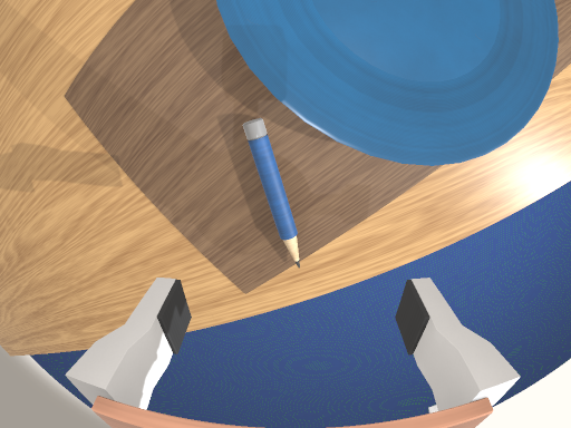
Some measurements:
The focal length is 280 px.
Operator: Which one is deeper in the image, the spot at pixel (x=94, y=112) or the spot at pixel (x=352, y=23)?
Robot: spot at pixel (x=94, y=112)
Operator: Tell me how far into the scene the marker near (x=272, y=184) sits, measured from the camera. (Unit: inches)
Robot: 7.3
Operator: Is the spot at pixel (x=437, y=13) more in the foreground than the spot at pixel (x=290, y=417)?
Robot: yes
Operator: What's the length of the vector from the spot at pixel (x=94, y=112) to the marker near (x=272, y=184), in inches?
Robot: 6.2
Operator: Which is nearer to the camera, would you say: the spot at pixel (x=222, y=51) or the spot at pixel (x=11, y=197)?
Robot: spot at pixel (x=222, y=51)
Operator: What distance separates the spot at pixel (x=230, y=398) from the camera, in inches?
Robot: 80.7
